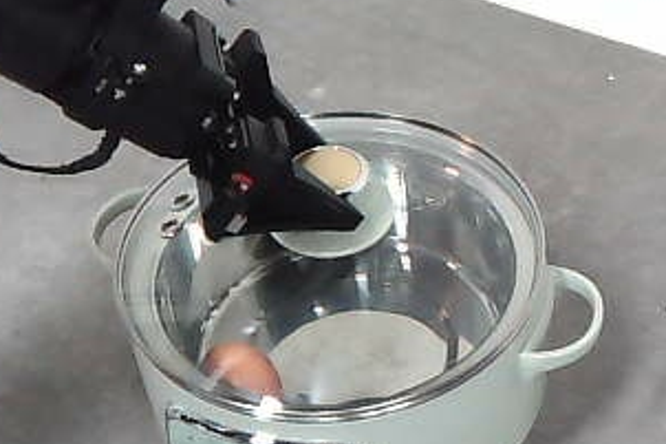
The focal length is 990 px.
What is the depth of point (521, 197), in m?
0.582
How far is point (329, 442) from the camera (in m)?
0.495
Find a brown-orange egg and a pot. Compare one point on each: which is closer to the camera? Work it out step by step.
Brown-orange egg: pixel (232, 363), depth ≈ 57.0 cm
Pot: pixel (395, 414), depth ≈ 49.2 cm
Compare the depths: 49.2 < 57.0
Closer: pot
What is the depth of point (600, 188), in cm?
78.6
